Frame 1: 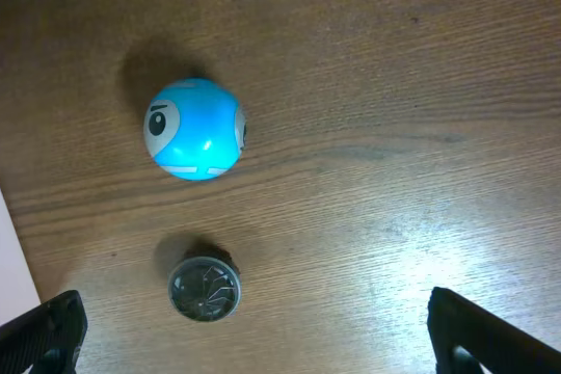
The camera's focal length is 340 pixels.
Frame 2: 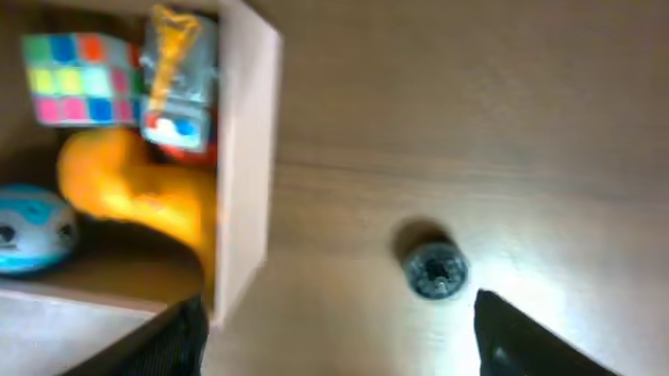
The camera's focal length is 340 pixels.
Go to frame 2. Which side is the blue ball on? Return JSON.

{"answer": "left"}

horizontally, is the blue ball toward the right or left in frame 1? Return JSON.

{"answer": "left"}

